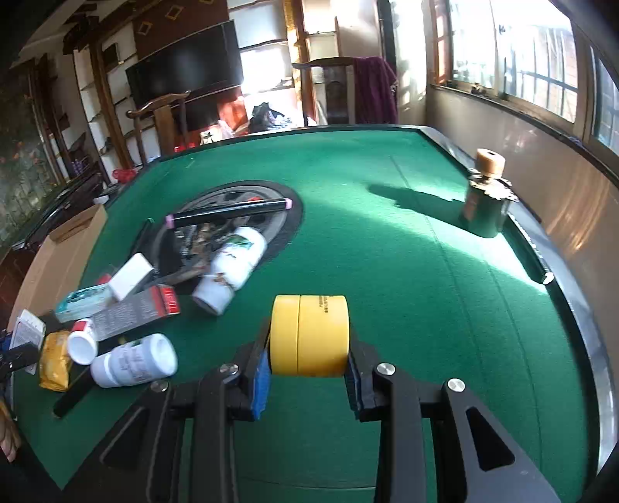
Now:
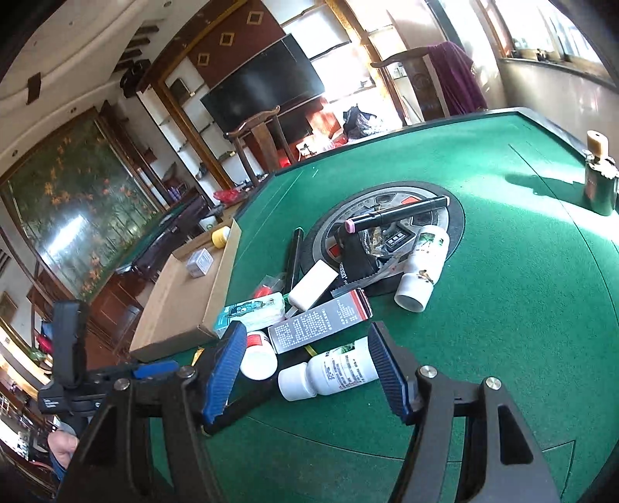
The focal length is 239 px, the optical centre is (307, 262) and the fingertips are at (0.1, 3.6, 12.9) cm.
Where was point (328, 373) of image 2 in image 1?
[122, 364]
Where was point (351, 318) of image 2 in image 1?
[151, 313]
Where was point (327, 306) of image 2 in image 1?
[133, 299]
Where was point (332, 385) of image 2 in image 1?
[127, 376]
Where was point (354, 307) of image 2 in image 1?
[154, 303]
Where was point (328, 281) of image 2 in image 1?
[142, 275]
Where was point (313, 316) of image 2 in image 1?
[122, 307]
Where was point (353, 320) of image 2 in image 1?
[152, 315]
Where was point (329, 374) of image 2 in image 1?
[122, 365]
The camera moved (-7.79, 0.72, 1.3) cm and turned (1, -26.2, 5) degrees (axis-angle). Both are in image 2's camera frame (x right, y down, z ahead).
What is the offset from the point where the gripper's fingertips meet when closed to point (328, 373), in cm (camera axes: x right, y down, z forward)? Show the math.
In image 1: (122, 364)
Lens distortion: too large to triangulate
Depth by eye ≈ 16.2 cm
Right of the camera ≈ 1.6 cm
Down from the camera ≈ 8.2 cm
From the fingertips = (right, down, depth) - fingertips = (1.6, 8.2, 16.2) - (0.1, 3.6, 12.9) = (1.5, 4.6, 3.3) cm
Would the fingertips close on that exact spot? no
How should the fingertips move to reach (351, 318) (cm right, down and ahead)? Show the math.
In image 1: (151, 313)
Lens distortion: too large to triangulate
Depth by eye ≈ 19.3 cm
Right of the camera ≈ 3.7 cm
Down from the camera ≈ 4.6 cm
From the fingertips = (right, down, depth) - fingertips = (3.7, 4.6, 19.3) - (0.1, 3.6, 12.9) = (3.6, 1.0, 6.4) cm
Would the fingertips close on that exact spot? no
